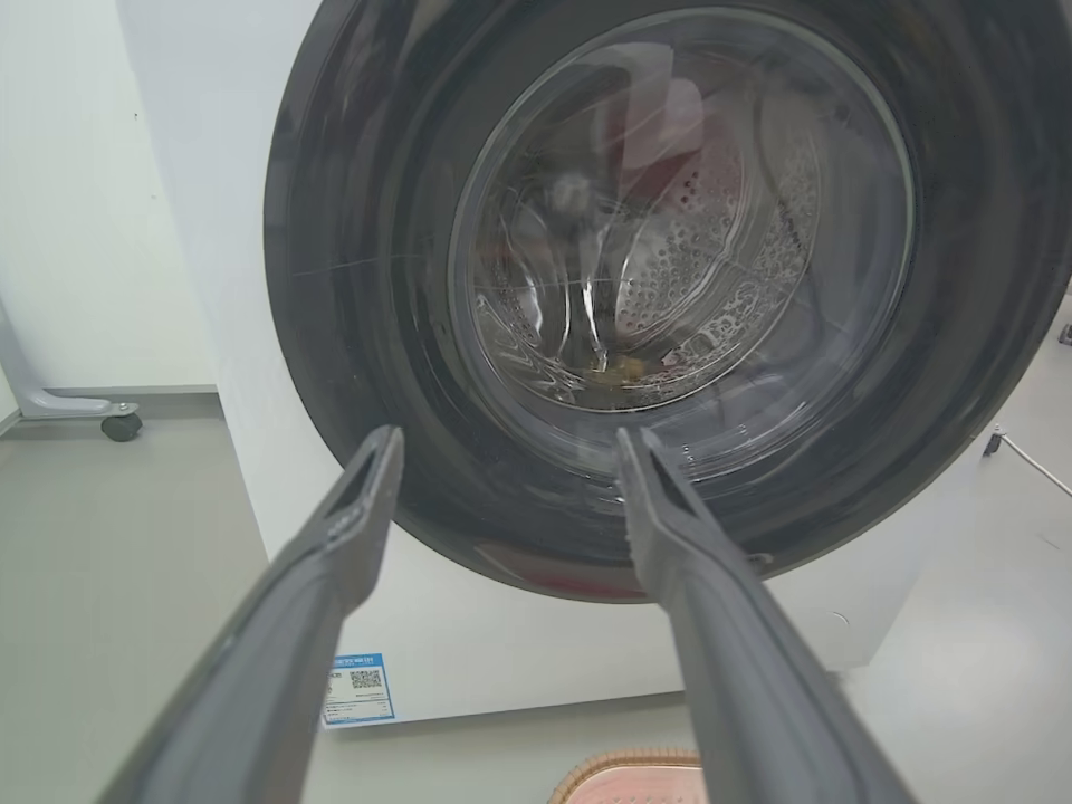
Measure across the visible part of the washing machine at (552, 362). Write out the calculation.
Real size ~ 55.9 cm
Opposite edges: (216, 362), (1027, 362)
Size in the image = 1027 - 216 = 811 px
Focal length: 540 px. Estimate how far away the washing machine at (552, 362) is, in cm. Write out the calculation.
Distance from the camera = focal length * real size / size in the image = 540 * 55.9 / 811 = 37.2 cm
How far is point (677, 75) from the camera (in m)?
0.288
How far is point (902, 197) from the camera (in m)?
0.328
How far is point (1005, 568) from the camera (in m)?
0.870
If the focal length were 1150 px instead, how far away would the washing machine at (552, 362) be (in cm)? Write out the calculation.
Distance from the camera = focal length * real size / size in the image = 1150 * 55.9 / 811 = 79.3 cm
